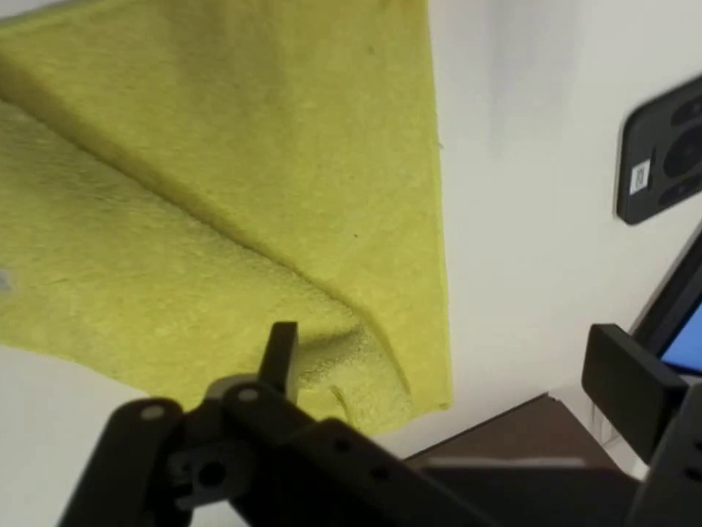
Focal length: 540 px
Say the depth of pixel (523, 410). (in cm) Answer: Roughly 46.2 cm.
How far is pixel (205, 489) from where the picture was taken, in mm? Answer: I'd say 113 mm.
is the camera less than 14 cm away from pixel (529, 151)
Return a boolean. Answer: false
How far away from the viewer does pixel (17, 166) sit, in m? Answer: I'd say 0.197 m.
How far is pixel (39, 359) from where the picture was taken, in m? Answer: It's about 0.254 m away.
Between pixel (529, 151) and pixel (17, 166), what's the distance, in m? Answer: The distance is about 0.241 m.
